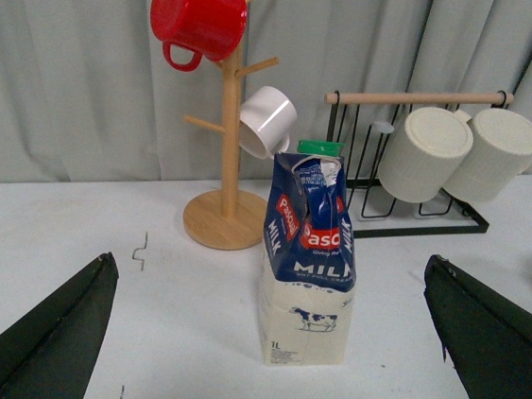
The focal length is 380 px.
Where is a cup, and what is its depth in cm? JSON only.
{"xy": [197, 13], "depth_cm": 32.9}
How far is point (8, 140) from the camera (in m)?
0.542
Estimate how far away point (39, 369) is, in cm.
6.7
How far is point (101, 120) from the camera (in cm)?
52.9
